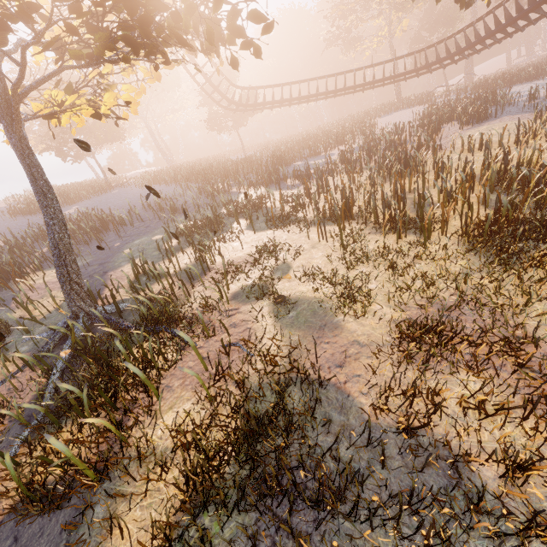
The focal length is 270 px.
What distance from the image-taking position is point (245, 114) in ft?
119

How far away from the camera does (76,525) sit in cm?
381

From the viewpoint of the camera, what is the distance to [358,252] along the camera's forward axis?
8.55 m

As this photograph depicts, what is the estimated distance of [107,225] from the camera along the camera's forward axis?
53.3ft

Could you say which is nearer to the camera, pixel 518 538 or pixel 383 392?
pixel 518 538

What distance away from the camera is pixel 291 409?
177 inches

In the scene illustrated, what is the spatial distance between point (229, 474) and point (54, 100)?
11.9 meters

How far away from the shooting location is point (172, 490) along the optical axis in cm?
389

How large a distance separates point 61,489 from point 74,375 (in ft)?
9.47

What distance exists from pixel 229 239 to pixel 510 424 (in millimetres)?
10215

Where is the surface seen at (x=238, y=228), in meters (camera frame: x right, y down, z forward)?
(-1.69, -2.13, 13.01)

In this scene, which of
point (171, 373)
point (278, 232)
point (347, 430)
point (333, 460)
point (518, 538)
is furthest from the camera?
point (278, 232)

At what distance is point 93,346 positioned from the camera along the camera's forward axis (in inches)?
283

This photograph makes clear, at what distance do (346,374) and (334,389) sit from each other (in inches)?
14.3

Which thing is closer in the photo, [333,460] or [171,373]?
[333,460]

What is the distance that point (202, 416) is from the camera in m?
4.80

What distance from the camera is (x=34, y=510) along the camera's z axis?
411 cm

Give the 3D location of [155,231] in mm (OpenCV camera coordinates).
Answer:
(-6469, -2312, 14945)

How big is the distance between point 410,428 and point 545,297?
3927 mm

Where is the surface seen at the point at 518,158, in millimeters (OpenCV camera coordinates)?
(8918, -4187, 9961)

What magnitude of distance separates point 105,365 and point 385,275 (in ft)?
23.4

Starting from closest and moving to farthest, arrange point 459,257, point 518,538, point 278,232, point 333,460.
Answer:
point 518,538
point 333,460
point 459,257
point 278,232

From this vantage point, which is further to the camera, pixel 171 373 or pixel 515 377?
pixel 171 373
